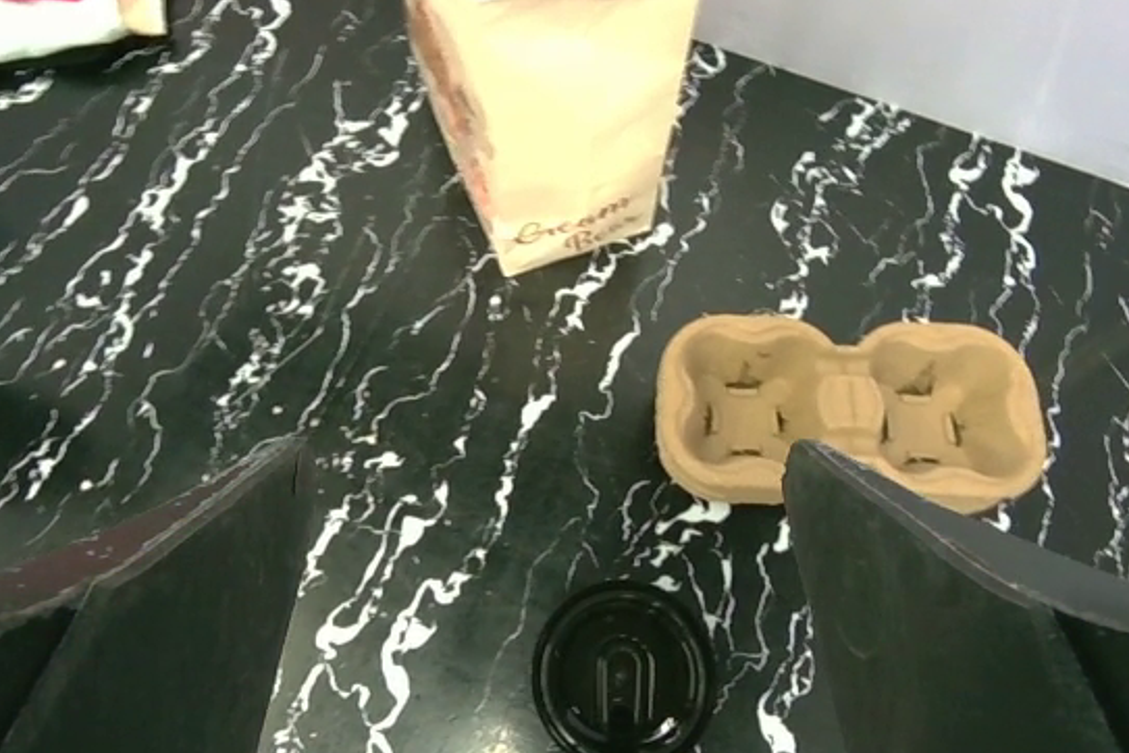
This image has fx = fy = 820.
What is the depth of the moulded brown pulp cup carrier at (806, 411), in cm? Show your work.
Actual span ≈ 21.7 cm
Endpoints: (657, 405), (1041, 422)
Apparent span = √((1041 − 657)² + (422 − 405)²) = 384 px
Distance = focal length × actual span / apparent span = 820 × 21.7 / 384 = 46.3 cm
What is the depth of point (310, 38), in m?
0.660
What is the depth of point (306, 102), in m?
0.634
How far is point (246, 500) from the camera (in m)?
0.116
